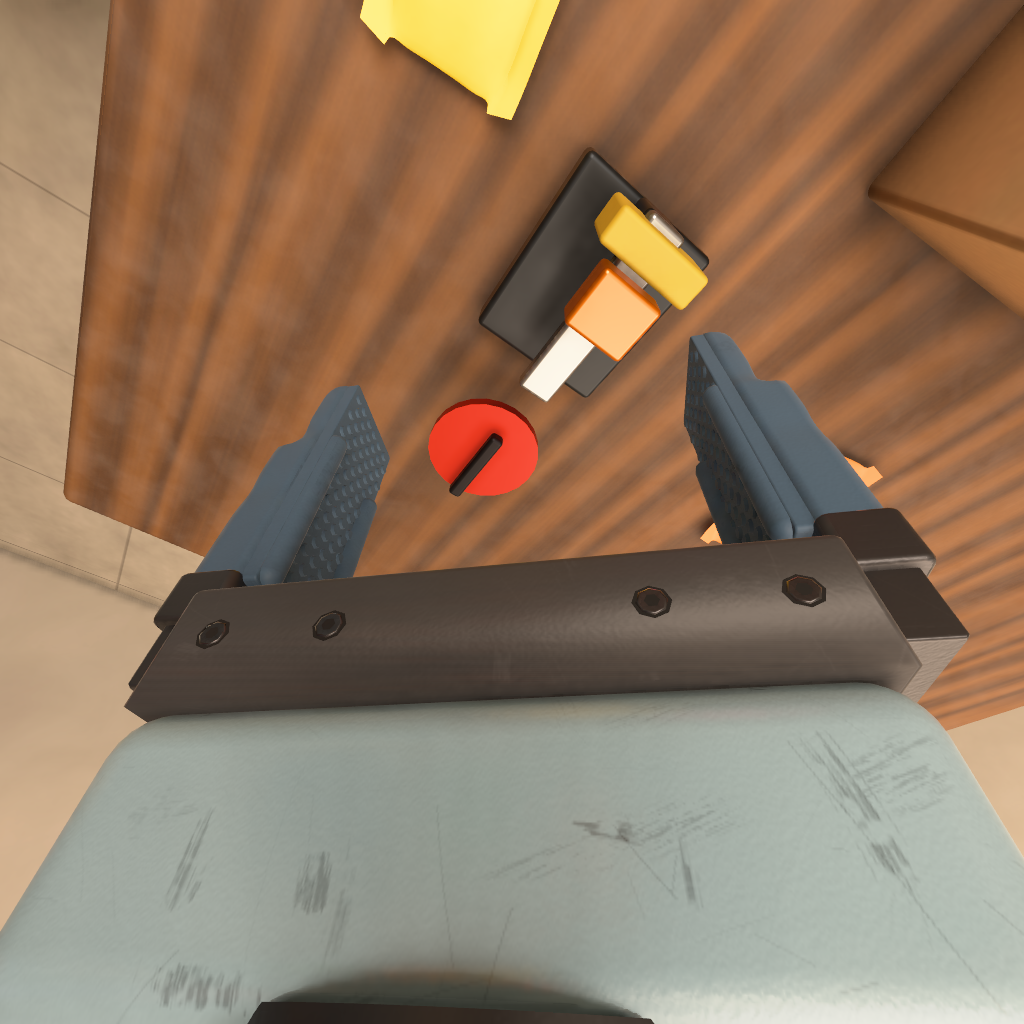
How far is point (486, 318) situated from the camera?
1.102ft

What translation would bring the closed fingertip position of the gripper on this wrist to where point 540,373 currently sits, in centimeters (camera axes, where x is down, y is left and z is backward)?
(-5.4, -1.4, -16.0)

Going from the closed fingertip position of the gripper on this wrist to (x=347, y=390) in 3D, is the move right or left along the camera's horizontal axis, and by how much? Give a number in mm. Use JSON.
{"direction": "left", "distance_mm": 52}

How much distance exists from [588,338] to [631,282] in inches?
1.38

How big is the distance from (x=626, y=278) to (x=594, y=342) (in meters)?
0.035

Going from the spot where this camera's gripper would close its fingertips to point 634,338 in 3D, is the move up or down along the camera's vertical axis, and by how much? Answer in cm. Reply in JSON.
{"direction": "up", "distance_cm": 6.1}

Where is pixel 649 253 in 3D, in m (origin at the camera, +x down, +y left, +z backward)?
(-0.129, -0.069, -0.246)

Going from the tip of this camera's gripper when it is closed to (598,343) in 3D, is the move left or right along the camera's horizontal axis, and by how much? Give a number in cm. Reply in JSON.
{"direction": "right", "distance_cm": 4.4}

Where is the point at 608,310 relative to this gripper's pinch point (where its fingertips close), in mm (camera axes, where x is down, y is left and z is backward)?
(-73, -47, -108)

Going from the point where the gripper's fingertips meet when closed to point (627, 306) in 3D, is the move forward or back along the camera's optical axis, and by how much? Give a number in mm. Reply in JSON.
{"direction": "forward", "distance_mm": 107}

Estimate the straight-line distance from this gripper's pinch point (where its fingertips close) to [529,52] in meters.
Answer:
0.236

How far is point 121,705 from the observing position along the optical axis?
5.572ft

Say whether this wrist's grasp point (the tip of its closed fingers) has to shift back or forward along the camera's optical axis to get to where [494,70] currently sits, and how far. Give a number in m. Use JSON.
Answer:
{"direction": "forward", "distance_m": 0.115}

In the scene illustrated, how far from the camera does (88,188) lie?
1.005 meters

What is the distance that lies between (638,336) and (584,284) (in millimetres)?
40

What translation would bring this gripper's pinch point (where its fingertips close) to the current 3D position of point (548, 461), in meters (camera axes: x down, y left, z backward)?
(-0.012, -0.029, -0.292)

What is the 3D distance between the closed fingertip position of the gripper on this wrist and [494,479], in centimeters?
22.4

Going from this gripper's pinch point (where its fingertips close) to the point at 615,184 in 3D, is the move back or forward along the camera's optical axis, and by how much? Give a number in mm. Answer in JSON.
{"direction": "forward", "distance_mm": 132}

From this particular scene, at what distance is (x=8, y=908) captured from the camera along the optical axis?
1305 millimetres

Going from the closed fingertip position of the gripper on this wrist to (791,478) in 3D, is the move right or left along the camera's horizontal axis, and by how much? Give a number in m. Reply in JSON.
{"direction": "right", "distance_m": 0.046}
